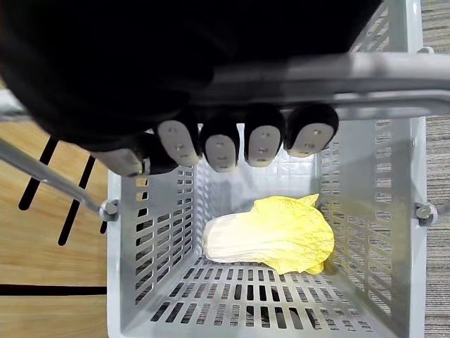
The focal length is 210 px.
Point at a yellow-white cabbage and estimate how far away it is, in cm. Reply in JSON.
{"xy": [273, 236], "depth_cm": 30.1}
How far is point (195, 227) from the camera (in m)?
0.376
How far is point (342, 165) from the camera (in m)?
0.272
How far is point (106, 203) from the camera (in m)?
0.186
